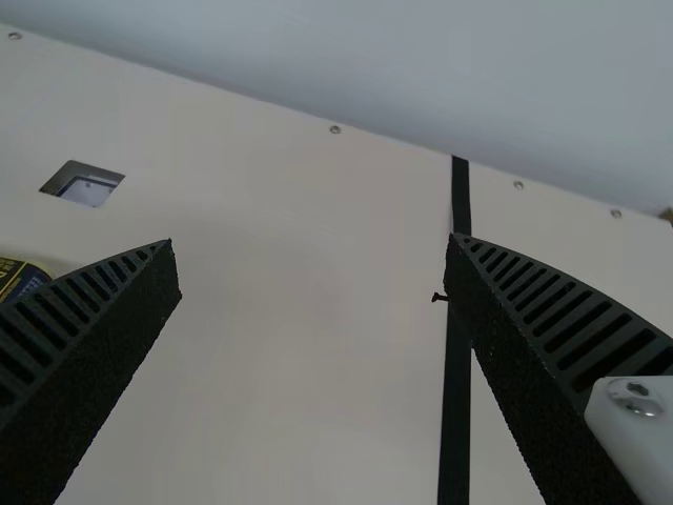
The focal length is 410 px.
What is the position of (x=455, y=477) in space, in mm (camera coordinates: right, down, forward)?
(91, 173, 315)

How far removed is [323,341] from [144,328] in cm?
26.7

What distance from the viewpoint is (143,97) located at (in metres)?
0.515

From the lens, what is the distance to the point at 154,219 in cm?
40.6

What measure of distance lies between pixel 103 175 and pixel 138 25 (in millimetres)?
262

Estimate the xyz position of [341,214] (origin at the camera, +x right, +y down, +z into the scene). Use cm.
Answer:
(0.4, -4.2, 45.8)

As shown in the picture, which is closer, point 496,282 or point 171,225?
point 496,282

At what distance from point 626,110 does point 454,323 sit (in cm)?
36.7

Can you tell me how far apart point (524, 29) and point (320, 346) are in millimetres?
424

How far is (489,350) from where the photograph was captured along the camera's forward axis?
0.097 metres

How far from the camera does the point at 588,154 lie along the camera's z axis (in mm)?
561

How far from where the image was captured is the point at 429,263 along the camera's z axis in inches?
17.29

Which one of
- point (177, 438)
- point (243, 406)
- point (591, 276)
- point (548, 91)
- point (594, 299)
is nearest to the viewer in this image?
point (594, 299)

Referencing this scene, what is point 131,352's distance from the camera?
0.099 meters

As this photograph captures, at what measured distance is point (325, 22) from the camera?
20.00 inches

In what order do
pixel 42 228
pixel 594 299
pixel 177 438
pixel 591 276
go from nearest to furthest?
pixel 594 299 → pixel 177 438 → pixel 42 228 → pixel 591 276

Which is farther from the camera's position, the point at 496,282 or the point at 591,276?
the point at 591,276

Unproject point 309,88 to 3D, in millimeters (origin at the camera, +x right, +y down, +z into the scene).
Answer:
(-38, -226, 571)

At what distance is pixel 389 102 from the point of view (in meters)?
0.565

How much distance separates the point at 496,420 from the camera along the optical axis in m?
0.348

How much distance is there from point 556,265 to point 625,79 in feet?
0.786

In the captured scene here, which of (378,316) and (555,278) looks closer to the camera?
(555,278)

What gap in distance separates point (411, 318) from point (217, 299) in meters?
0.181
